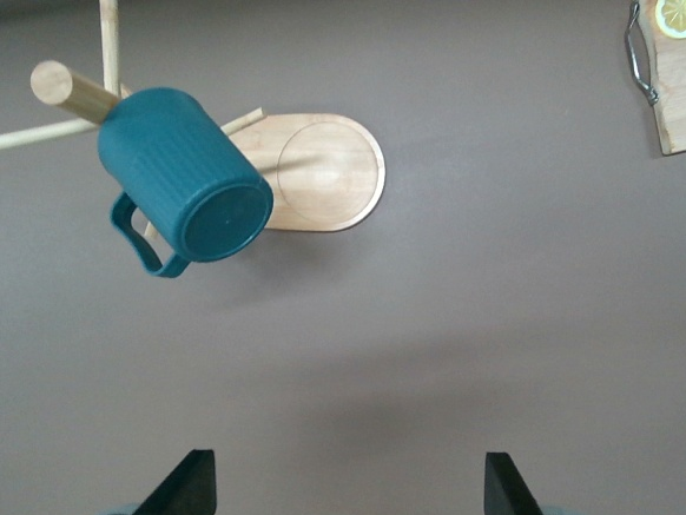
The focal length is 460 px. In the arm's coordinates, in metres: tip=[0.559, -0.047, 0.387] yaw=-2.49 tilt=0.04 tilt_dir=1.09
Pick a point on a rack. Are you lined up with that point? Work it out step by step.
Rack: pixel (73, 92)
Where the gripper would land: (383, 306)
Gap right in the picture ≈ -0.171 m
Gap up in the picture ≈ 0.170 m
Picture right, in the arm's axes = (cos(yaw), sin(yaw)) = (cos(-2.49), sin(-2.49)) = (-0.795, -0.606)
Picture up, in the arm's axes = (-sin(yaw), cos(yaw)) = (0.606, -0.795)
Move = gap right · picture right + gap up · picture up = -0.171 · (-0.795, -0.606) + 0.170 · (0.606, -0.795) = (0.239, -0.032) m
Target = tip + move = (0.559, -0.047) + (0.239, -0.032) = (0.798, -0.079) m
Distance to move = √(0.239² + (-0.032)²) = 0.241 m
Lined up (within 0.02 m)? 0.241 ≥ 0.02, so no
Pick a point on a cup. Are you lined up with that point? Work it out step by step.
Cup: pixel (189, 177)
Where the gripper would land: (383, 306)
Gap right in the picture ≈ -0.106 m
Gap up in the picture ≈ 0.118 m
Picture right, in the arm's axes = (cos(yaw), sin(yaw)) = (cos(-2.49), sin(-2.49)) = (-0.795, -0.606)
Picture up, in the arm's axes = (-sin(yaw), cos(yaw)) = (0.606, -0.795)
Move = gap right · picture right + gap up · picture up = -0.106 · (-0.795, -0.606) + 0.118 · (0.606, -0.795) = (0.156, -0.030) m
Target = tip + move = (0.559, -0.047) + (0.156, -0.030) = (0.715, -0.077) m
Distance to move = √(0.156² + (-0.030)²) = 0.159 m
Lined up (within 0.02 m)? 0.159 ≥ 0.02, so no
